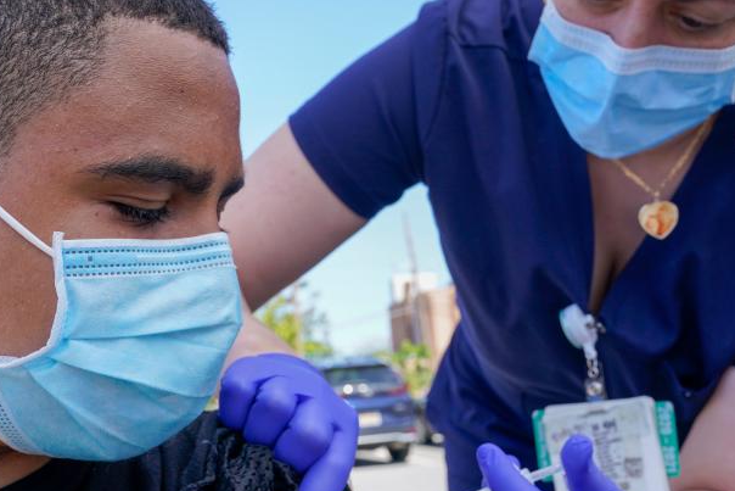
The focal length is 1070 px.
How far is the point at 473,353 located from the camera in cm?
224

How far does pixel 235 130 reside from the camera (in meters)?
1.35

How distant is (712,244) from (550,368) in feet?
1.21

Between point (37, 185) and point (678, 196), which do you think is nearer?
point (37, 185)

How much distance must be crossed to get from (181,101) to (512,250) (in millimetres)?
788

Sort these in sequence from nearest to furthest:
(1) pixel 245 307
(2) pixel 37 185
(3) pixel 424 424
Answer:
(2) pixel 37 185 < (1) pixel 245 307 < (3) pixel 424 424

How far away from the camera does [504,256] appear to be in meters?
1.89

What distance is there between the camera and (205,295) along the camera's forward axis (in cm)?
133

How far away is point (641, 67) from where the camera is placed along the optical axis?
179 centimetres

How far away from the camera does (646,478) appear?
1.95 metres

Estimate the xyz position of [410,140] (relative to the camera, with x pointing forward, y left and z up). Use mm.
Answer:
(1958, -78, 189)

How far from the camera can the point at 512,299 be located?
1.92 meters

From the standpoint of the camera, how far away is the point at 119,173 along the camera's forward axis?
123 cm

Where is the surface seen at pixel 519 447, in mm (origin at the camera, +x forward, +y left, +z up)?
(2142, -302, -403)

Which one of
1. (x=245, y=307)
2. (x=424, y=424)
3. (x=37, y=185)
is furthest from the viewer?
(x=424, y=424)

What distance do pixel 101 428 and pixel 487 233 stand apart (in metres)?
0.85

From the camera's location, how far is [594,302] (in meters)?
1.95

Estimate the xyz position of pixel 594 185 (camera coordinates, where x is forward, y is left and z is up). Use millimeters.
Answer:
(1972, -410, 107)

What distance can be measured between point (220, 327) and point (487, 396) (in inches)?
37.9

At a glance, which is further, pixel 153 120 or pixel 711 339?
pixel 711 339

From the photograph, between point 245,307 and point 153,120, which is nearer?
point 153,120

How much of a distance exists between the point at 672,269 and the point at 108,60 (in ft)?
3.43

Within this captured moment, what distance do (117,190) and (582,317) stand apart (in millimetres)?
939
